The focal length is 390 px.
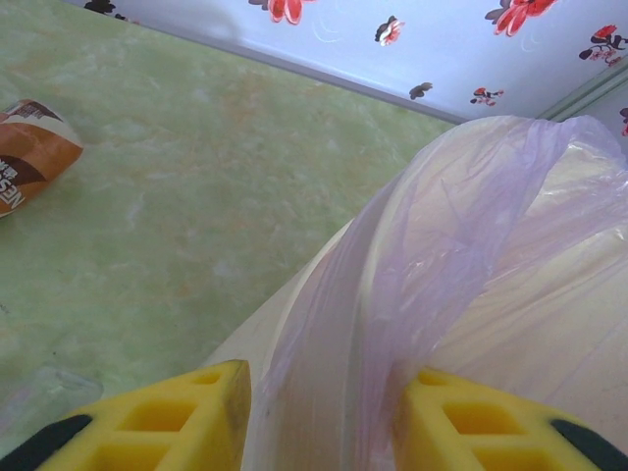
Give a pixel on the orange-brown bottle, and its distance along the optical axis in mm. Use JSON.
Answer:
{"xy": [29, 157], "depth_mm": 288}

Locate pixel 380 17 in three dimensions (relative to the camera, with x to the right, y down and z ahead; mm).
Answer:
(91, -299, 524)

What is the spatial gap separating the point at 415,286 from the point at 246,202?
35.1 centimetres

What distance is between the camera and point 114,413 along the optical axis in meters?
0.064

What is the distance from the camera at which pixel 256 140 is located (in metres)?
0.475

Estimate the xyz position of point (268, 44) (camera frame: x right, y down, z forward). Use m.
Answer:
(-0.064, -0.266, 0.536)

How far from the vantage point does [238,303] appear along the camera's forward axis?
379mm

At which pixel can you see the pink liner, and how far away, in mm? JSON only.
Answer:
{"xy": [461, 245], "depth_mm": 110}

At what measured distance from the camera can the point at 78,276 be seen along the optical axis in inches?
12.66

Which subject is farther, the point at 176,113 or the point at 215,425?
the point at 176,113

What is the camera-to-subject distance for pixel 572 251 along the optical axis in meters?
0.202

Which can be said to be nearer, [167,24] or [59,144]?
[59,144]

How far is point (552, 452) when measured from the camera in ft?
0.178

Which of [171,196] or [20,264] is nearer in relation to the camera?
[20,264]

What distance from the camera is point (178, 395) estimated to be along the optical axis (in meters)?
0.070

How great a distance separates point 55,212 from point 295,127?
11.79 inches

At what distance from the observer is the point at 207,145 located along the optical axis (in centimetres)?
43.7

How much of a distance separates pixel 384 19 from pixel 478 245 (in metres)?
0.517

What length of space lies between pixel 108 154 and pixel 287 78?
28.0cm
